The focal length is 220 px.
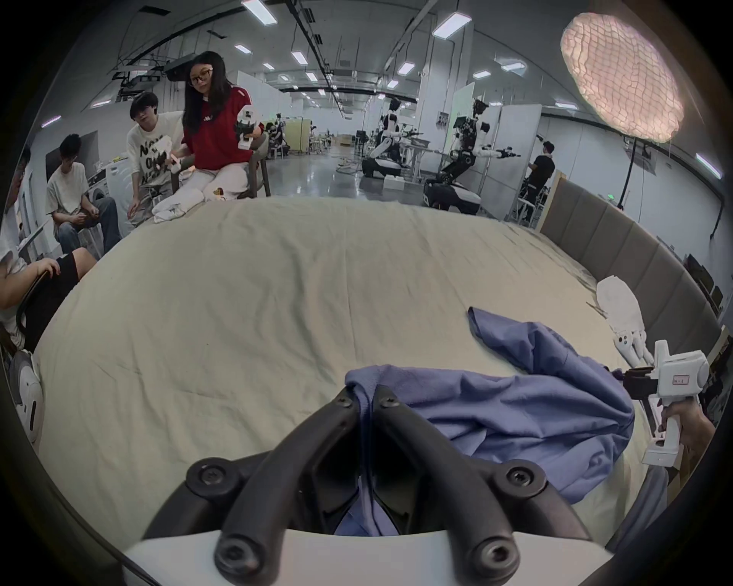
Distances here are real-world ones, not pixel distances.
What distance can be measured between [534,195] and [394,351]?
4.15 m

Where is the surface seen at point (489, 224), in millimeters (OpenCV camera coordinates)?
(537, -305, 826)

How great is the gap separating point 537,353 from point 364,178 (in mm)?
3907

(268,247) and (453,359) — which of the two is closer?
(453,359)

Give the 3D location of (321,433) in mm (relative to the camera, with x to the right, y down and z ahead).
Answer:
(-16, 50, 66)

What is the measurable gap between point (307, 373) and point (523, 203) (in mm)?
3756

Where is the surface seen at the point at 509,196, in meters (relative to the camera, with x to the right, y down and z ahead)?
(1.860, -1.267, 2.252)

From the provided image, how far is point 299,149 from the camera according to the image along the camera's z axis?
5571 millimetres

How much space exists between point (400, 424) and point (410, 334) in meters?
0.24

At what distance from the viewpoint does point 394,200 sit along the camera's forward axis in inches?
103.32

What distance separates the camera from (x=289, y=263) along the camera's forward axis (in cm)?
40.6

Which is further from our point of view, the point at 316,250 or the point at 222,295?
the point at 316,250

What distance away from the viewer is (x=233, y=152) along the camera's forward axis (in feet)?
2.69

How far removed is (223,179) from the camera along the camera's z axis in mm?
798

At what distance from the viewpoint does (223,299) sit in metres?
0.31

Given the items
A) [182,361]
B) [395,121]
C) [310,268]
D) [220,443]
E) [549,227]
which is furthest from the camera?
[395,121]

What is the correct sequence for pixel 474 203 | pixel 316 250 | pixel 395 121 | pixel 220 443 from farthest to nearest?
pixel 395 121 > pixel 474 203 > pixel 316 250 > pixel 220 443

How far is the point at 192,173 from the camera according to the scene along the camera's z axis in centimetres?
81.2

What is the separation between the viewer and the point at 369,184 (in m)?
3.25

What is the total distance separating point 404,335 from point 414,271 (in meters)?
0.17

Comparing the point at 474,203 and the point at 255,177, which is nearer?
the point at 255,177

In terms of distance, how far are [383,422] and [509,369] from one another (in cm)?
29.4

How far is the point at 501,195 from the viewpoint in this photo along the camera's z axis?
2.44 metres
